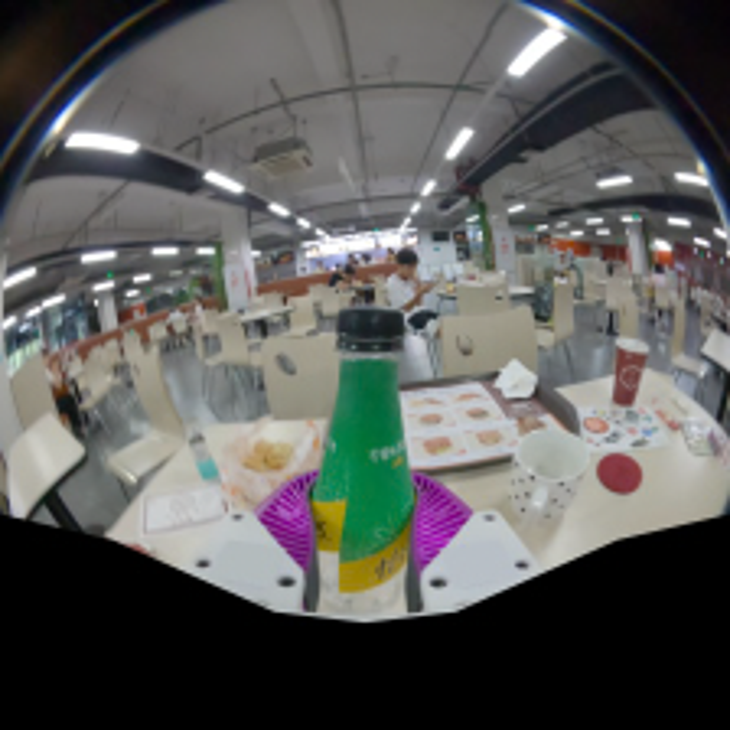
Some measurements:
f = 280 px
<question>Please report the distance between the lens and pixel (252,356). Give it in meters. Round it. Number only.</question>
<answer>2.1</answer>
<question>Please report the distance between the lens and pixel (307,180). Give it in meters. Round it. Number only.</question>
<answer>5.4</answer>
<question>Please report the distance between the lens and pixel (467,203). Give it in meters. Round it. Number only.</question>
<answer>6.6</answer>
